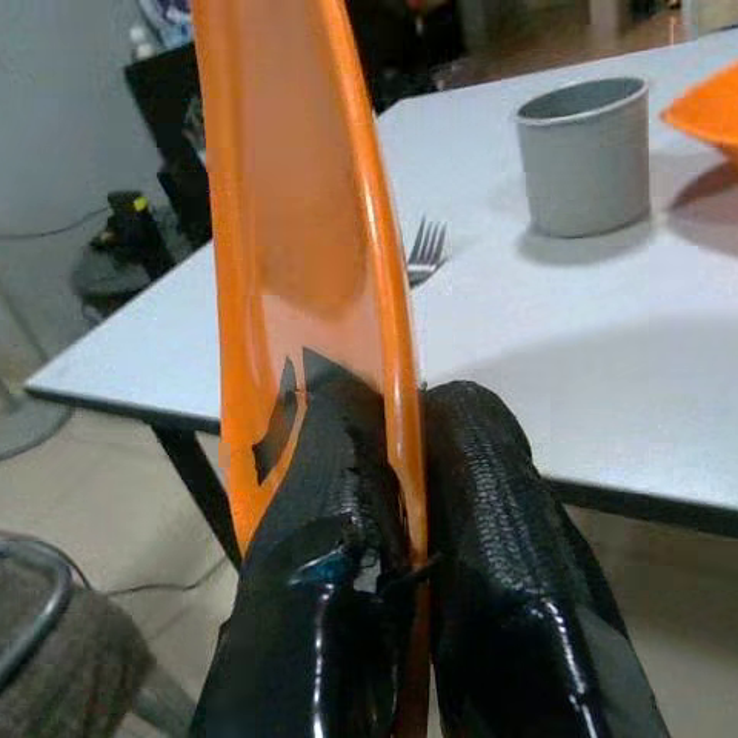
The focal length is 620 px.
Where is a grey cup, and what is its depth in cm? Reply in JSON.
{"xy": [585, 154], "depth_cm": 39.0}
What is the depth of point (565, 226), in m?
0.420
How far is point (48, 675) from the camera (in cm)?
61.7
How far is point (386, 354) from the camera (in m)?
0.076
